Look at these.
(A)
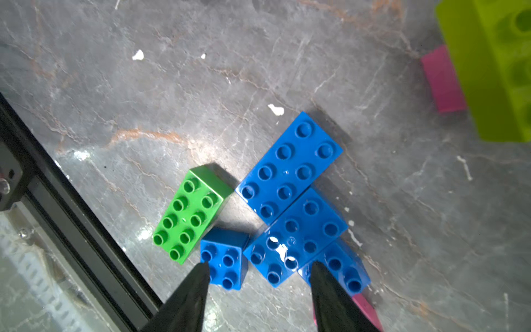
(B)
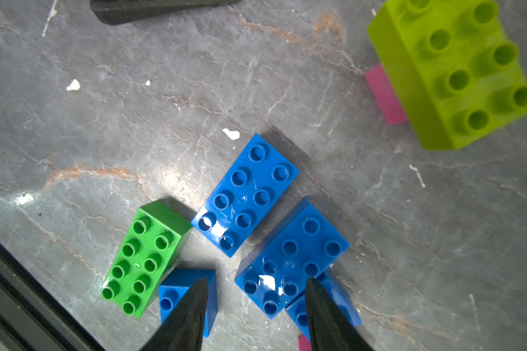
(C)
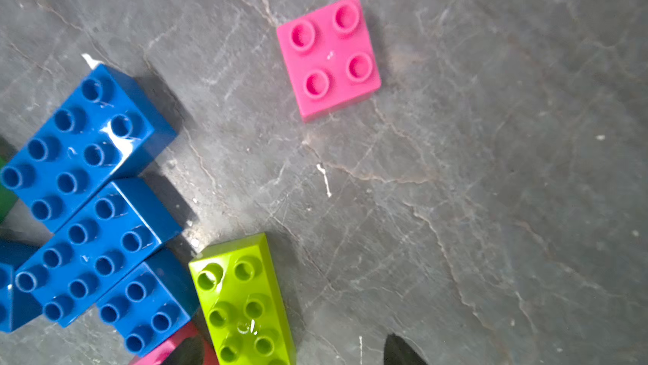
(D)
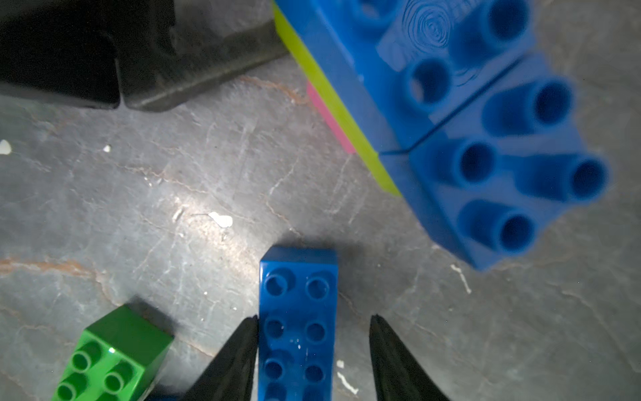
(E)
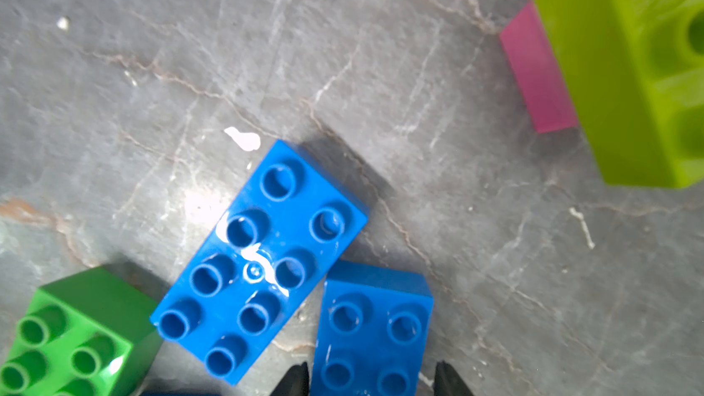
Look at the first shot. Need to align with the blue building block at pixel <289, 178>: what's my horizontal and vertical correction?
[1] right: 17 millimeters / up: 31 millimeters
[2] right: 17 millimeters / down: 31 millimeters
1
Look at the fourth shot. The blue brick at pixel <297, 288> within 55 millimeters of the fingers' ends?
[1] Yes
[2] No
1
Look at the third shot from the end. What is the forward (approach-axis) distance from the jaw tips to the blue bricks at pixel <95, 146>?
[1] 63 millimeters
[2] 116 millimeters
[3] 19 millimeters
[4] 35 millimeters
4
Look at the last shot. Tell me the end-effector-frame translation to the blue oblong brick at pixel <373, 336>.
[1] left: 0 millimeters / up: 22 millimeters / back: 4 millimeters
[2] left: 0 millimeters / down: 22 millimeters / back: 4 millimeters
1
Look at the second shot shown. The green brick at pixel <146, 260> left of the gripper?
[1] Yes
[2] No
1
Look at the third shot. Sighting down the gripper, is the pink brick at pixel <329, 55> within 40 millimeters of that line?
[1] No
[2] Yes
1
